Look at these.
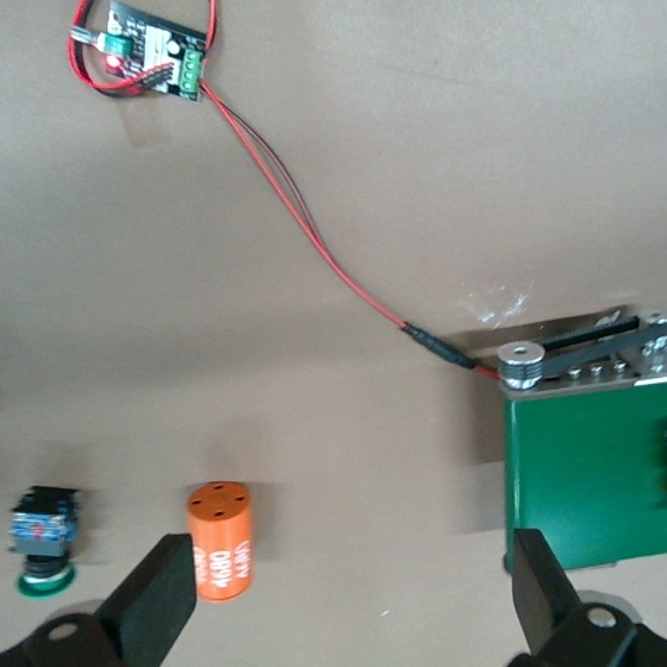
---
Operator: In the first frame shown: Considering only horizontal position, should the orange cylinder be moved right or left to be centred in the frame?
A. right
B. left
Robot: A.
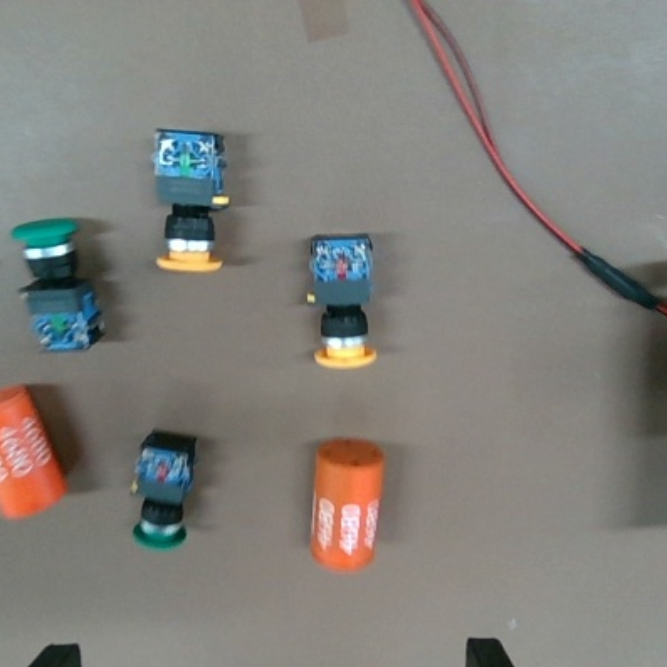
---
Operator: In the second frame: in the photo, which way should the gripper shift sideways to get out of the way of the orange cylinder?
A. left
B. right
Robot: B.
